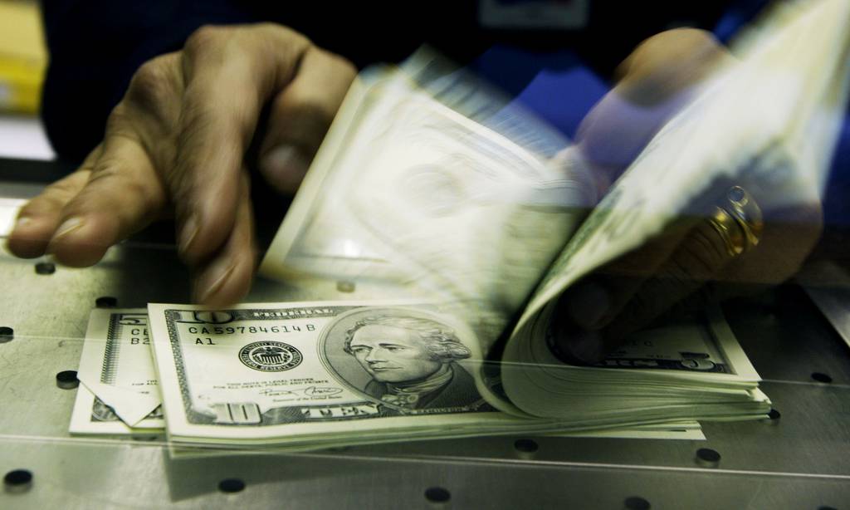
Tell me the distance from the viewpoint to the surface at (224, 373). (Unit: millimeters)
Roughly 326 mm
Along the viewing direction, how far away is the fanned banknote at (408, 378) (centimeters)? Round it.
Roughly 33 cm
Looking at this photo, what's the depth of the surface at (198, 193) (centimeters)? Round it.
Roughly 36 cm
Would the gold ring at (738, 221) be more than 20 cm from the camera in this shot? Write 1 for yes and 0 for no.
1
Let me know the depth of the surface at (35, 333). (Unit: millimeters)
Roughly 341 mm
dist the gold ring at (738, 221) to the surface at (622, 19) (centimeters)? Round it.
Roughly 16 cm
